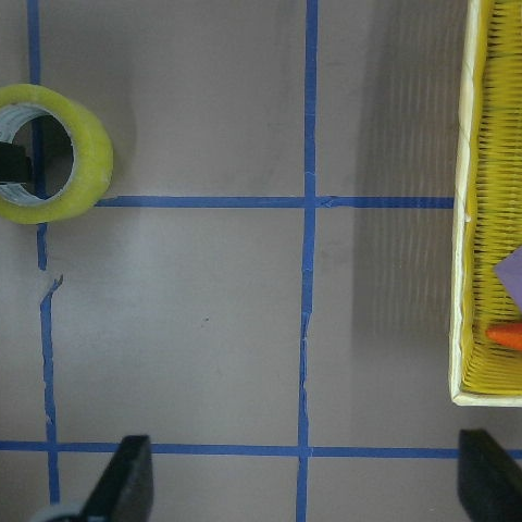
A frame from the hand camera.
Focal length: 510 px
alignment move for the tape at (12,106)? left by 21.5cm, then up by 15.7cm
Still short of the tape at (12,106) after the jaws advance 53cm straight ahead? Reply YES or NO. NO
